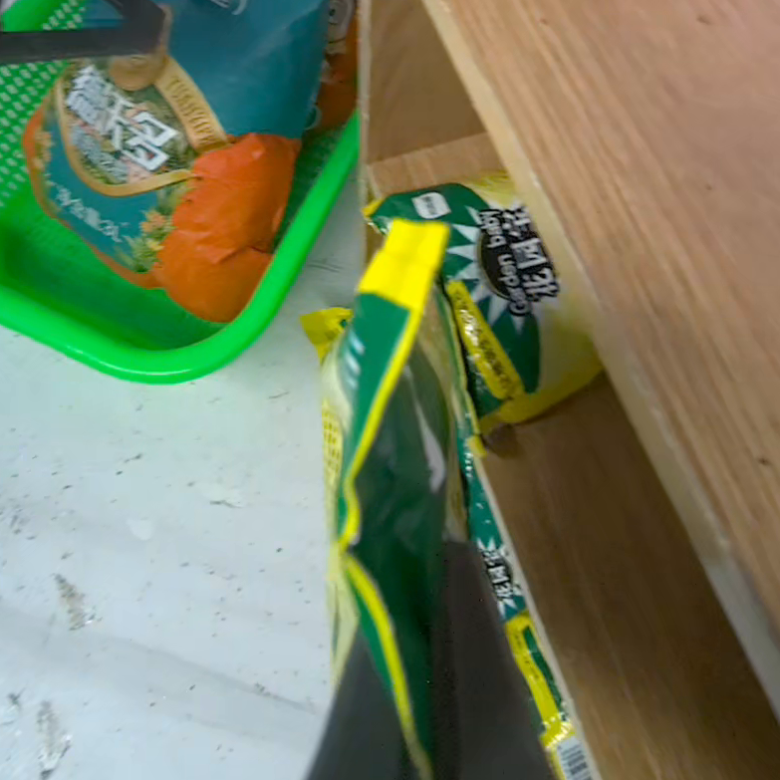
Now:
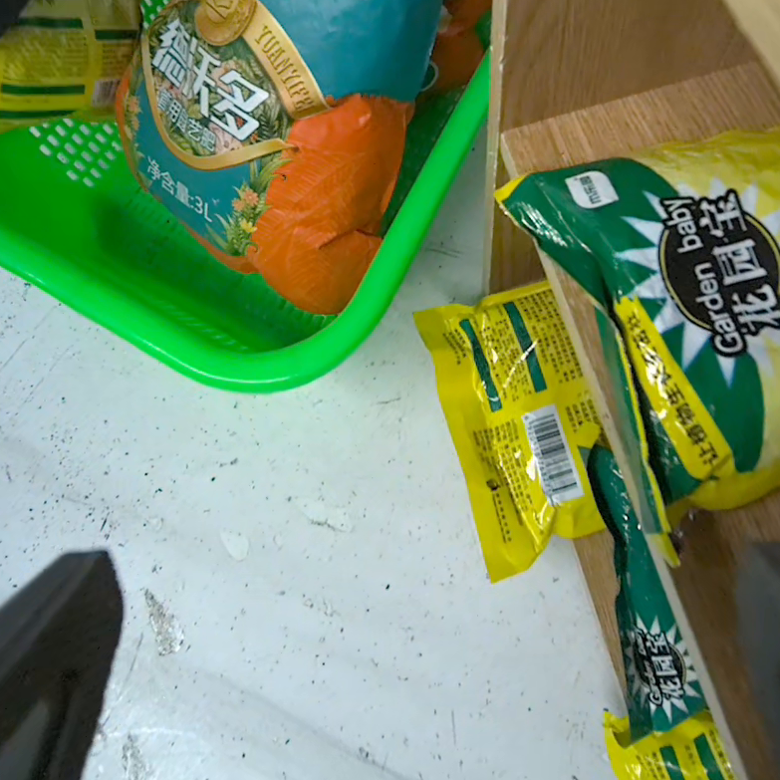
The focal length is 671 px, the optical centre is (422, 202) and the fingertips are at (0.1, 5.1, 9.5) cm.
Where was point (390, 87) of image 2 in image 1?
[280, 127]
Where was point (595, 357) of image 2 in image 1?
[429, 320]
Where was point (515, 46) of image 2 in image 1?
[376, 101]
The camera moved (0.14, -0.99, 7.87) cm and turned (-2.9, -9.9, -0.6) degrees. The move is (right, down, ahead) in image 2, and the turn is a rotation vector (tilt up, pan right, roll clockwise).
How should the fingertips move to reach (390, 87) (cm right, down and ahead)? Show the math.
Same point in image 1: (280, 127)
Lens distortion: small
Without the rotation = (280, 127) rotated by (2.9, 9.9, 0.6) degrees = (398, 93)
Parallax in x = 398 - 390 = 8 px, too small to triangulate
Depth by eye ≈ 33.7 cm
Right of the camera ≈ -1.6 cm
Down from the camera ≈ -5.4 cm
From the fingertips = (right, down, depth) - fingertips = (-1.6, -5.4, 33.7) - (0.1, 5.1, 9.5) = (-1.7, -10.5, 24.2) cm
Between the fingers? no
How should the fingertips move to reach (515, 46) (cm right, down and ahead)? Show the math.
Same point in image 1: (376, 101)
Lens distortion: small
Without the rotation = (376, 101) rotated by (2.9, 9.9, 0.6) degrees = (494, 66)
Parallax in x = 494 - 515 = -21 px
Pixels from centre = 494 - 422 = 72 px
Depth = (focal length * move right - pixels from centre * move ahead) / parallax = (671 * 0.14 - 72 * 7.87) / (-21) = (93.94 - 566.64) / (-21) = -472.7 / (-21) = 22.5 cm
Right of the camera ≈ 3.1 cm
Down from the camera ≈ -4.9 cm
From the fingertips = (right, down, depth) - fingertips = (3.1, -4.9, 22.5) - (0.1, 5.1, 9.5) = (3.0, -10.0, 13.0) cm
Between the fingers? no
